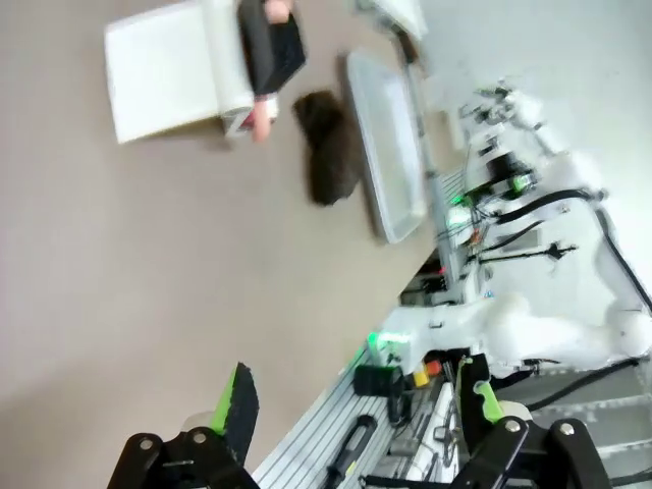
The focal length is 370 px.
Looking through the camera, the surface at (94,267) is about 230 millimetres away.
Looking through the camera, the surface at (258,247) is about 389 millimetres away.
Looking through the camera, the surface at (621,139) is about 2614 millimetres away.
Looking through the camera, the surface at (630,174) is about 2658 millimetres away.
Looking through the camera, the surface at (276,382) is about 389 millimetres away.
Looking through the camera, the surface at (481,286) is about 2451 millimetres away.
